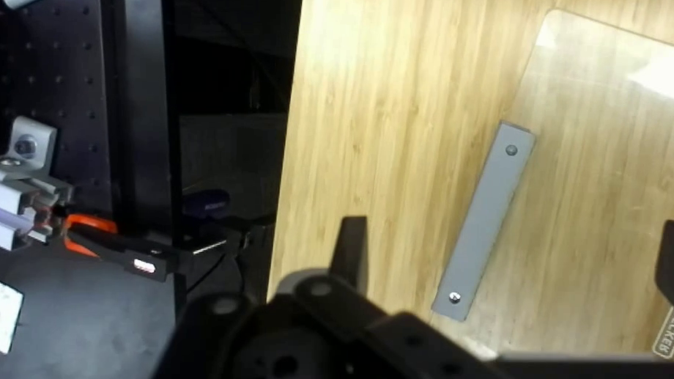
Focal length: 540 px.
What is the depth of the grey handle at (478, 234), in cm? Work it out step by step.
Actual span ≈ 12.9 cm
Endpoints: (447, 316), (519, 127)
Apparent span = √((519 - 447)² + (316 - 127)²) = 202 px
Depth = focal length · actual span / apparent span = 540 · 12.9 / 202 = 34.5 cm
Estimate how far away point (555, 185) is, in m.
0.381
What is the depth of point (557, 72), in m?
0.371
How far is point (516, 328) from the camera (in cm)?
40.0
